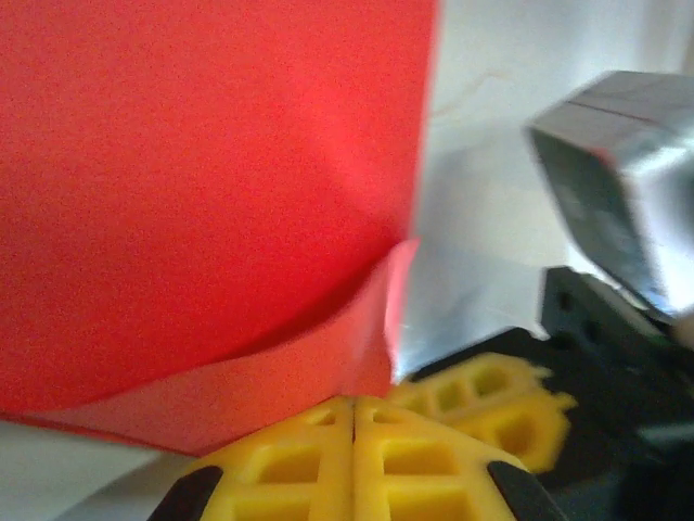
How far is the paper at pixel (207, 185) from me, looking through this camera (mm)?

Approx. 70 mm

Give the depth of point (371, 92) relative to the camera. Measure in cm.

Approx. 9.3 cm

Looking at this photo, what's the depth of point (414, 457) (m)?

Approx. 0.071 m

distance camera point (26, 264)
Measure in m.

Approx. 0.053 m

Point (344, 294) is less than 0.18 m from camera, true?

Yes

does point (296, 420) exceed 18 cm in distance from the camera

No

